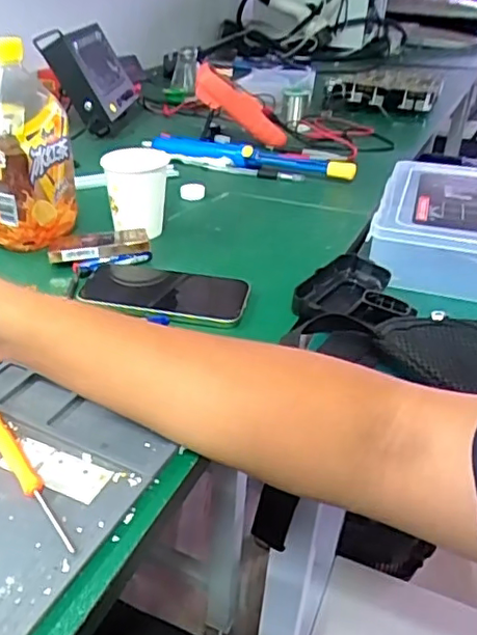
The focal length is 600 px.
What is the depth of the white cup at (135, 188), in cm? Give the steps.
Endpoints: (150, 148), (150, 239)
True span ~ 9.8 cm
Span in pixels = 239 - 148 = 91 px
Depth = focal length * true span / span in pixels = 600 * 9.8 / 91 = 64.6 cm
